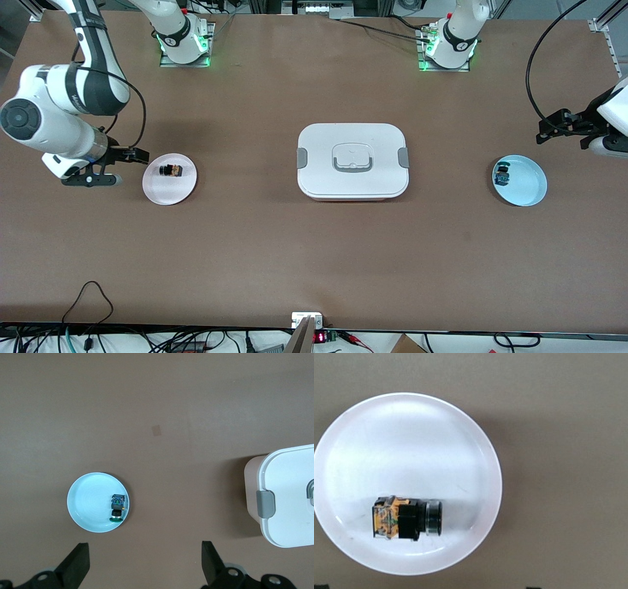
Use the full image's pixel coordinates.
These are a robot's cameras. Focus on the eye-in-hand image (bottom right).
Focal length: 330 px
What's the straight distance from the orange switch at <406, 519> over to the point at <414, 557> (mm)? 60 millimetres
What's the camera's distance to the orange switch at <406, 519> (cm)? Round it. 31 centimetres
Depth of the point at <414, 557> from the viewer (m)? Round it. 0.35 metres
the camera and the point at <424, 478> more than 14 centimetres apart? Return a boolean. true
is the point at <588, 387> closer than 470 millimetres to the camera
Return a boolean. true
